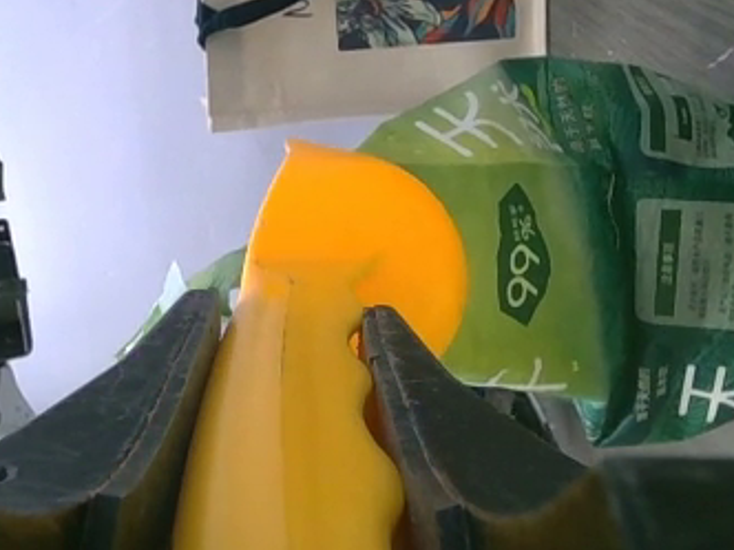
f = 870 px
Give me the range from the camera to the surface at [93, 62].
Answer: 34.0 in.
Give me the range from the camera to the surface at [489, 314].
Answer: 11.1 in.
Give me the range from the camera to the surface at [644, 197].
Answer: 12.5 in.
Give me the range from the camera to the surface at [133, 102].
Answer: 35.2 in.
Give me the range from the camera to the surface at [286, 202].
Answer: 7.0 in.
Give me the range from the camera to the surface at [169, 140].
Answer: 36.3 in.
